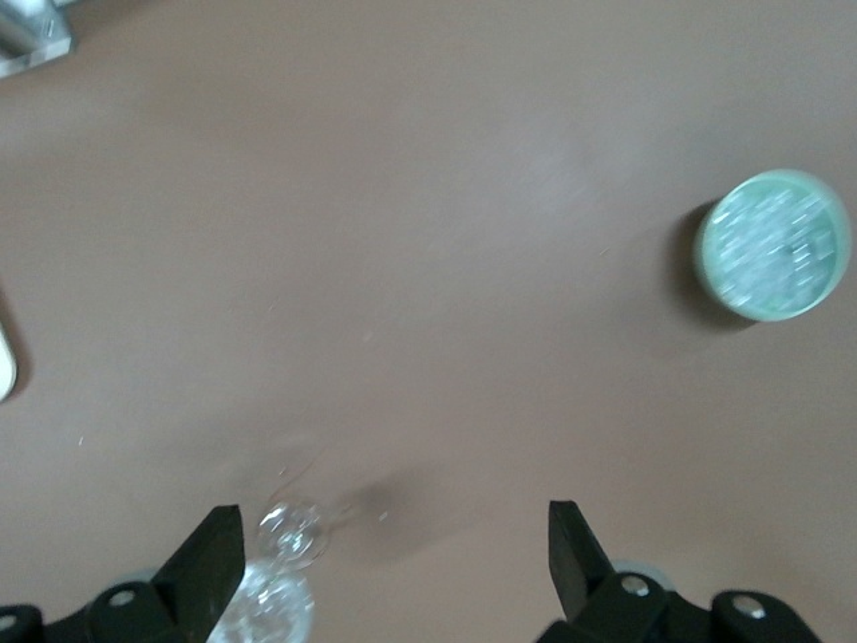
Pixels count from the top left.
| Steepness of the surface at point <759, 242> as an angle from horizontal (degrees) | 2° |
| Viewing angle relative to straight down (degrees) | 4° |
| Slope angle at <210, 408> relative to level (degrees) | 0° |
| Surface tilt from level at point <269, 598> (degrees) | 29° |
